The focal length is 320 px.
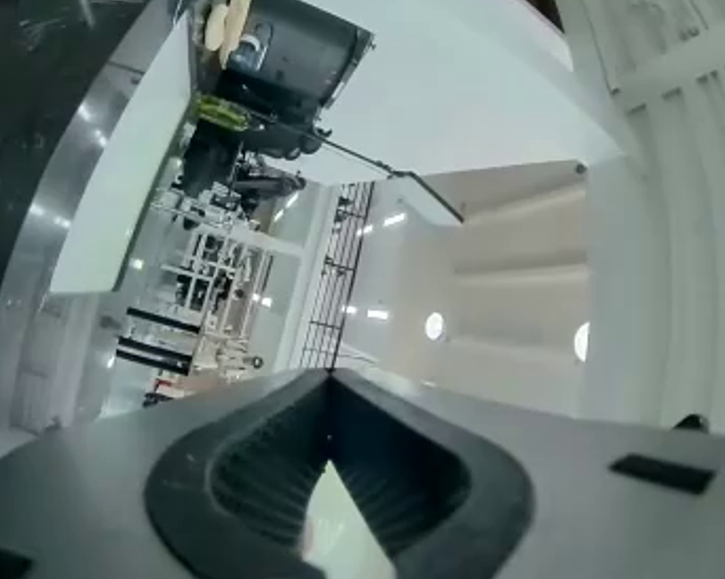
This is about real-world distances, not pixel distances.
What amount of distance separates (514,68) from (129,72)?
1.347 meters

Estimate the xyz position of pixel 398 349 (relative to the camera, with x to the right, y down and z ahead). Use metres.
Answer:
(0.717, 1.208, 6.548)

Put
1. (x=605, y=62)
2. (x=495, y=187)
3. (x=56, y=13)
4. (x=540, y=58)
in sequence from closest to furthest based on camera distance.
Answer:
(x=56, y=13) → (x=540, y=58) → (x=605, y=62) → (x=495, y=187)

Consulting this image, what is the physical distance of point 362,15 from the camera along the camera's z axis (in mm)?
900

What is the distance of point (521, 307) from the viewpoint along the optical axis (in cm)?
539.5

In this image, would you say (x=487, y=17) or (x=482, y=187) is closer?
(x=487, y=17)

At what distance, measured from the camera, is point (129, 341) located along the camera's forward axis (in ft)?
7.573

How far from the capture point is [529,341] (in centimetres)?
513.7

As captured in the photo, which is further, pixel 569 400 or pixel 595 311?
pixel 569 400

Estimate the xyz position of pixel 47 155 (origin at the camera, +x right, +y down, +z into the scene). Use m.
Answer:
(-0.269, -0.101, 0.180)

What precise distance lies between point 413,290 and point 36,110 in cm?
649.2

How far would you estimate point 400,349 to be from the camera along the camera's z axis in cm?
657.8

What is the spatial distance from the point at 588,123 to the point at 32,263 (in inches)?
74.54

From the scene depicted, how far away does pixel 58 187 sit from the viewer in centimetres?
21.0

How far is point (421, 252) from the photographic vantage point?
6.518 metres

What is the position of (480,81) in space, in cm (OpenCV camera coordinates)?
(53.5, -85.7, 115.1)

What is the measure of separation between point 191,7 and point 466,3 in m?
1.083

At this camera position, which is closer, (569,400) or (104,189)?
(104,189)

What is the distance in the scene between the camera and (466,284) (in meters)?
6.475

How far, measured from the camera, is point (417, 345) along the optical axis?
22.088ft

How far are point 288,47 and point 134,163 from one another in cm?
128.4

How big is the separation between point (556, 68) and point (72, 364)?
1.860 meters

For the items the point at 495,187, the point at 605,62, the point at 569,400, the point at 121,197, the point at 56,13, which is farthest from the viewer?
the point at 495,187
